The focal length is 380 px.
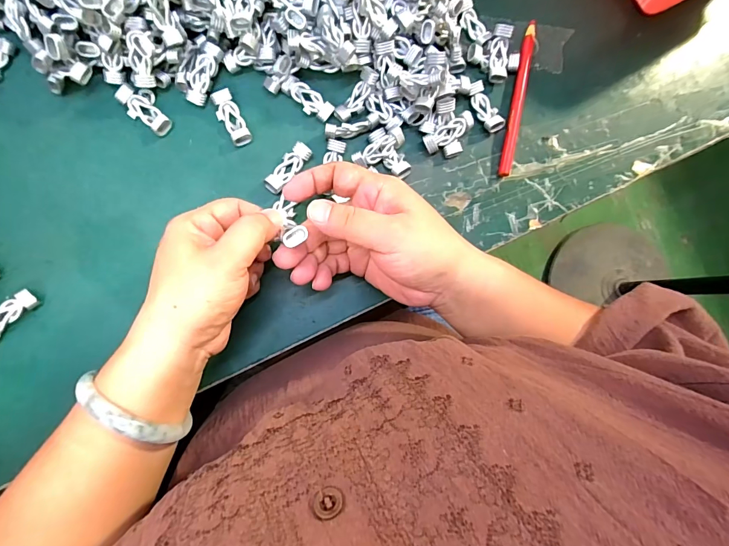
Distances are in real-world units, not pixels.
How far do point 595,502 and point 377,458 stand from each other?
84 mm

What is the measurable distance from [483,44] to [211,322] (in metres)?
0.308

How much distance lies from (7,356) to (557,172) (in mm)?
451

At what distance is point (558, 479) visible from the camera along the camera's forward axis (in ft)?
0.493

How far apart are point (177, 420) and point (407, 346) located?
0.480 ft

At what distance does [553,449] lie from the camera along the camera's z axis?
158mm

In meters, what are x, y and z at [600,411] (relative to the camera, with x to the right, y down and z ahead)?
(0.106, 0.062, 0.175)

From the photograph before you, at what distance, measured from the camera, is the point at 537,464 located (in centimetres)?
15.5

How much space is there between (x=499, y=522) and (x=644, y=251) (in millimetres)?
1211

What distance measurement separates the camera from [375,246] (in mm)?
225

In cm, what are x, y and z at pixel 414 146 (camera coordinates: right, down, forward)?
(4.1, -10.6, 31.8)

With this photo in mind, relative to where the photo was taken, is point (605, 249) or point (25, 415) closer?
point (25, 415)

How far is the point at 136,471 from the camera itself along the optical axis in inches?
8.40

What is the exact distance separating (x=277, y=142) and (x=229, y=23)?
0.285ft

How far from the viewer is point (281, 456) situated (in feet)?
0.592

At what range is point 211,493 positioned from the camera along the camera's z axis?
0.175m

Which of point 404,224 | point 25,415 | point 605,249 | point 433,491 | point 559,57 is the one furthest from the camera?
point 605,249

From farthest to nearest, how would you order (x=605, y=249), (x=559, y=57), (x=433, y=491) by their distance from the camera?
(x=605, y=249) > (x=559, y=57) > (x=433, y=491)

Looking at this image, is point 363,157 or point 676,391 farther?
point 363,157

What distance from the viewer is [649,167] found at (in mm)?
336

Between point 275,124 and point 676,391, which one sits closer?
point 676,391

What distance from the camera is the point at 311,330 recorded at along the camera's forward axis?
11.71 inches

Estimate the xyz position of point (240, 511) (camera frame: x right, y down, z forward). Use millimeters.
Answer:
(-52, 100, 160)
